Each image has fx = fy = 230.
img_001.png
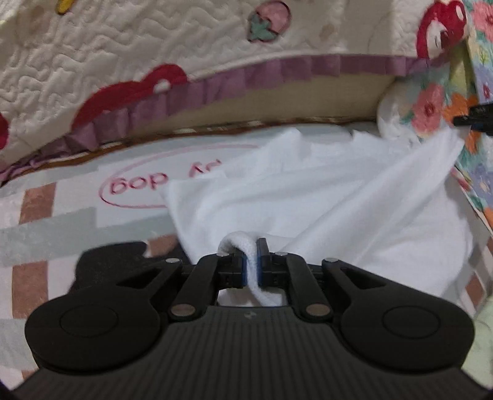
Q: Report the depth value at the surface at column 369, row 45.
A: 32.8 centimeters
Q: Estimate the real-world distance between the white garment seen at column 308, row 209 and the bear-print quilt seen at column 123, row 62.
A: 30.7 centimeters
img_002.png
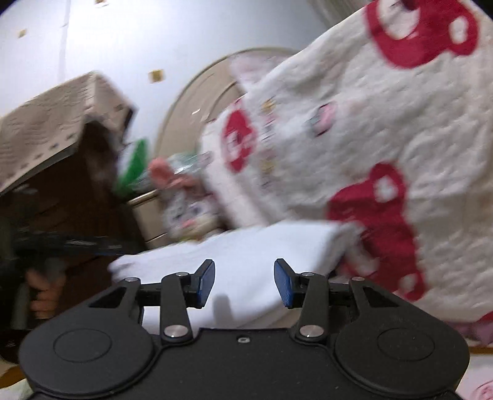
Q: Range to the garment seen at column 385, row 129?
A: 27.4 centimeters
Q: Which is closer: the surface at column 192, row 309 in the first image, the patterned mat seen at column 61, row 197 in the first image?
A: The surface at column 192, row 309 in the first image
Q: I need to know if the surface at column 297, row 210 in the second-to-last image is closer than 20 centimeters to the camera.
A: No
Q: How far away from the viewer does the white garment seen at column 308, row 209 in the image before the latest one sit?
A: 27.4 centimeters
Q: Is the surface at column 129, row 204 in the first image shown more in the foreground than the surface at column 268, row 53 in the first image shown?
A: Yes
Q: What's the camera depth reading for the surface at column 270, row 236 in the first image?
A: 23.8 centimeters
